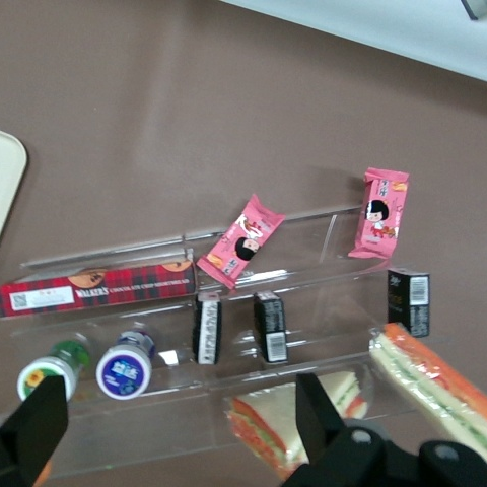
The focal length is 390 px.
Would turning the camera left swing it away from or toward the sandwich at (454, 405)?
away from
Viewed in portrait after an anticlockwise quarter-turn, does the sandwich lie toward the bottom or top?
top
